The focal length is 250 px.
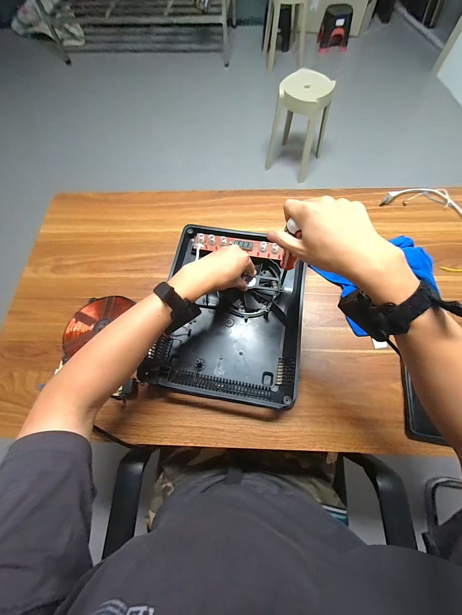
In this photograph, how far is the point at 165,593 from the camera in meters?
0.204

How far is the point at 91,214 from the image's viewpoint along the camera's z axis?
0.651 m

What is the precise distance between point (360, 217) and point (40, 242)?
0.706 metres

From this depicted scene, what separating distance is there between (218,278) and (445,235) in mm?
557

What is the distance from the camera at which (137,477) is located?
1.616 ft

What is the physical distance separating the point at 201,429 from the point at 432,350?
36.4 centimetres

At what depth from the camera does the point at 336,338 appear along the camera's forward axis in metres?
0.488

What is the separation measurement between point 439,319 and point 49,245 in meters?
0.758

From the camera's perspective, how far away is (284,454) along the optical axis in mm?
538

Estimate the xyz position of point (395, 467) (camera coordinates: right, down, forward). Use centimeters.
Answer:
(45.3, 44.2, 68.2)

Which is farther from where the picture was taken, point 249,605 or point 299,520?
point 299,520

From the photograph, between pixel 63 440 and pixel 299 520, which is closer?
pixel 63 440

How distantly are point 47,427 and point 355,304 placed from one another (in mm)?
382

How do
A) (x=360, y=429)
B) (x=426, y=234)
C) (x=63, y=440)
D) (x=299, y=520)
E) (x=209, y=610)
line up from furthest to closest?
(x=426, y=234) → (x=360, y=429) → (x=299, y=520) → (x=63, y=440) → (x=209, y=610)

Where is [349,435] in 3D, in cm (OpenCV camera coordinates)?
(20.3, 22.1, 42.5)

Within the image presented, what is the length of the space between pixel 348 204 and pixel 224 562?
1.323 feet

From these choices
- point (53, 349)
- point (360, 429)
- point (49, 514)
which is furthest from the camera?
point (53, 349)

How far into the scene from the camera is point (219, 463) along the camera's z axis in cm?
53.4

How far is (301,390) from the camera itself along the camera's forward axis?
0.455 m

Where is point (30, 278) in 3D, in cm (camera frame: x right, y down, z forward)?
(-45.6, -6.7, 56.2)

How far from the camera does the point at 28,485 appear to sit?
0.753ft

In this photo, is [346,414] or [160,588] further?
[346,414]

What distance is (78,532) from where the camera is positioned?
24.2 cm
